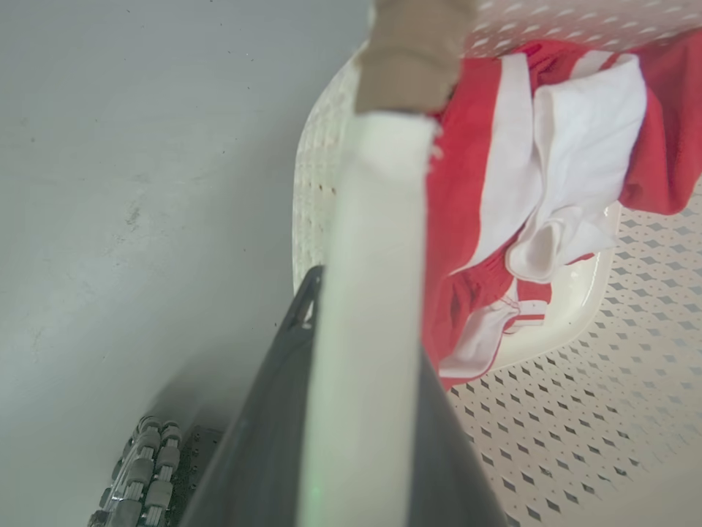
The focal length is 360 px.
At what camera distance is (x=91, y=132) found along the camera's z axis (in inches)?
13.23

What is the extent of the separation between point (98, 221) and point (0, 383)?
207 millimetres

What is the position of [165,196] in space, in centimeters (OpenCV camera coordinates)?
(-19.6, -7.1, 37.6)

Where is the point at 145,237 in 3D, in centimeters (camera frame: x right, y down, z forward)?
(-21.9, -2.8, 38.1)

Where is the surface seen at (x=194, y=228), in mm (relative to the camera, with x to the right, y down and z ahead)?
(-169, -38, 386)

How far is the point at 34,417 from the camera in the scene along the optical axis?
39.0 cm

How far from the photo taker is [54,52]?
30.4cm

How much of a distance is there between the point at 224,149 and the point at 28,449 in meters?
0.405

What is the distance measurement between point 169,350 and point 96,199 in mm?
182

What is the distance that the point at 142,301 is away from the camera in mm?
396

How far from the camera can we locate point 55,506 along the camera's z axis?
413 mm

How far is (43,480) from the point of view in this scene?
1.326 ft

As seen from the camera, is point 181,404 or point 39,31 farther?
point 181,404

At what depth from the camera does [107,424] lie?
16.36 inches

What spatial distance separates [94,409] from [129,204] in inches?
9.50

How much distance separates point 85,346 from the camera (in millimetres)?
389

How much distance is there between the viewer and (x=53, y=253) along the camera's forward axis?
359 mm

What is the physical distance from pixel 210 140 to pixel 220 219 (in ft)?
0.265

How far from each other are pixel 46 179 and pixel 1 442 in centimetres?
29.9

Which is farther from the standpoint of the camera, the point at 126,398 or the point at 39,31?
the point at 126,398
